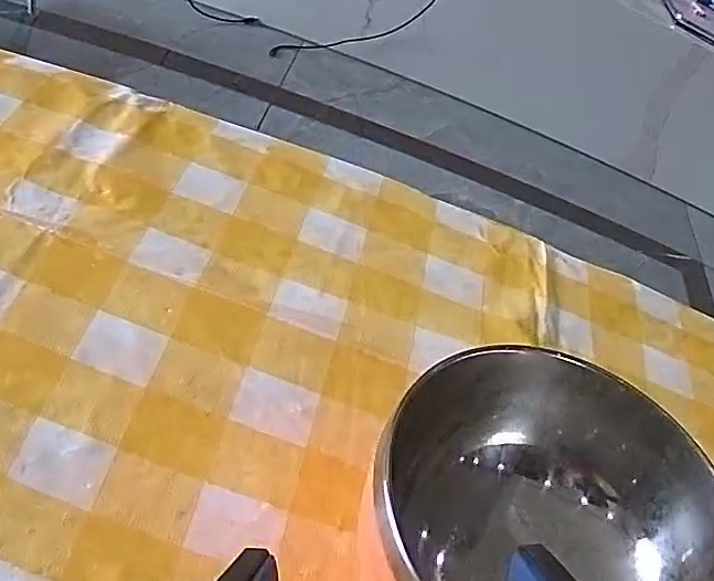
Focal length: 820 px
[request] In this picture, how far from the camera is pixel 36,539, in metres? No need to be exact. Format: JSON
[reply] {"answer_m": 0.23}
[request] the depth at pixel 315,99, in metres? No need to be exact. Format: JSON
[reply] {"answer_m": 1.26}
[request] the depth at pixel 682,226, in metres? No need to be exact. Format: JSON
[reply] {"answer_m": 1.40}
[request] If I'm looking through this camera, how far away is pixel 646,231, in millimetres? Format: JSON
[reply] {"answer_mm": 1342}
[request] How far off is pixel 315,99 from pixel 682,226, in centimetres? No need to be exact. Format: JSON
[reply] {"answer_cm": 68}
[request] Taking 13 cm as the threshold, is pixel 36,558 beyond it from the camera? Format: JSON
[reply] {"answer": true}
